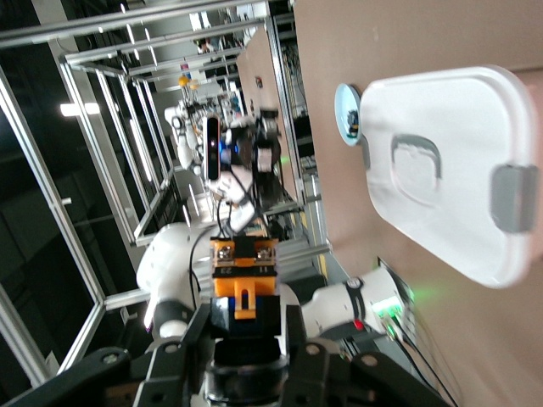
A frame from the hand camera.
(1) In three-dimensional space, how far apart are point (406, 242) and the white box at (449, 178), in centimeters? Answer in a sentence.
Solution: The vector from point (406, 242) to the white box at (449, 178) has a length of 51.4 centimetres.
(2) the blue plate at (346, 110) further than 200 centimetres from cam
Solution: no
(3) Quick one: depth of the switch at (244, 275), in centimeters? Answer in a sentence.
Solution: The depth of the switch at (244, 275) is 13.8 centimetres.
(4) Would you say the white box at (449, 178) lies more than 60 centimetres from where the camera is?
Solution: no
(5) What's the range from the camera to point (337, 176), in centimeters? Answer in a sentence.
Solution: In camera coordinates, point (337, 176) has a depth of 130.9 centimetres.
